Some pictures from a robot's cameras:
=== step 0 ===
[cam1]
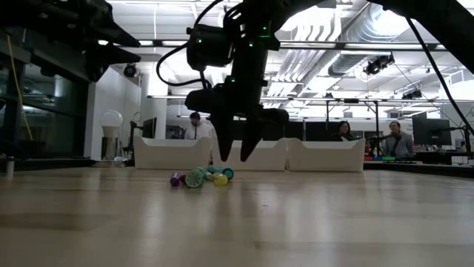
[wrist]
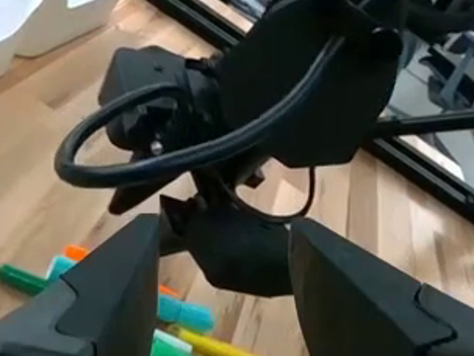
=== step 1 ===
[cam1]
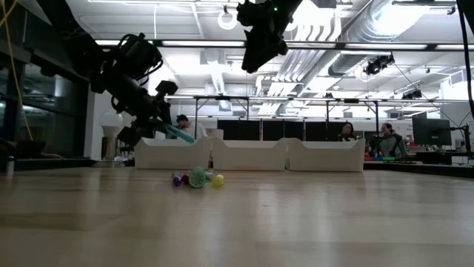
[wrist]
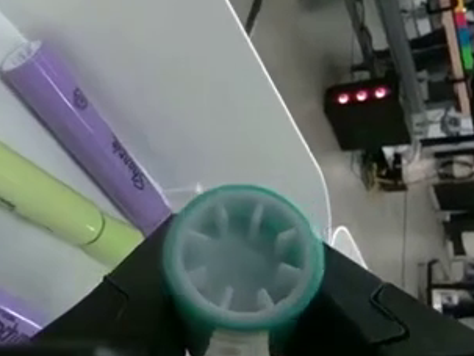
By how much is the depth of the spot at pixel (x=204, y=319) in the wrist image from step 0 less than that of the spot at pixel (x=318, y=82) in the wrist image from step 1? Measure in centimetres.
290.7 cm
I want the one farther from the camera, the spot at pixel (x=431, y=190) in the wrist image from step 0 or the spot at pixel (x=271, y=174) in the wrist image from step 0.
The spot at pixel (x=431, y=190) in the wrist image from step 0
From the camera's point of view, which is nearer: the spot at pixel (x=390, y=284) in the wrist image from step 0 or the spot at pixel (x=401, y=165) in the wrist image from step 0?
The spot at pixel (x=390, y=284) in the wrist image from step 0
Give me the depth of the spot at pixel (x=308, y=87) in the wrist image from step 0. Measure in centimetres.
~18.8 cm
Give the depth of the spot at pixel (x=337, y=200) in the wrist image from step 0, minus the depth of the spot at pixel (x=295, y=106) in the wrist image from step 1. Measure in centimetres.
-227.1 cm
